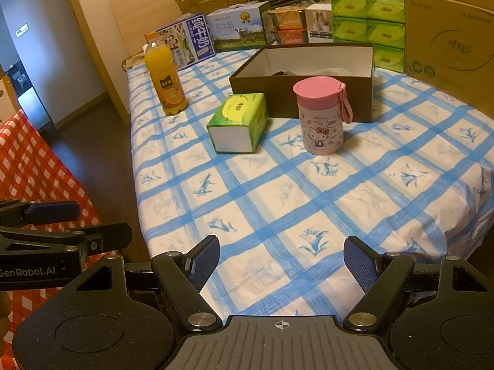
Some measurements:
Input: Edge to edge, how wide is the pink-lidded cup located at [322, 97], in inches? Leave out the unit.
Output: 4.0
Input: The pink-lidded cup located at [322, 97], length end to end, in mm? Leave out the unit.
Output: 158
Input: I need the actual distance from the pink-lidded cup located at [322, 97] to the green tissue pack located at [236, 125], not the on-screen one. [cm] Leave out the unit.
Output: 18.6
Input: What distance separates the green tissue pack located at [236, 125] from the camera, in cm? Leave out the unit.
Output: 55.0
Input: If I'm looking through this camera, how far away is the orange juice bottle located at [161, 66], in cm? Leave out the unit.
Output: 71.6
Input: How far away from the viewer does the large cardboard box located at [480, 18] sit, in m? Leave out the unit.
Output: 0.424
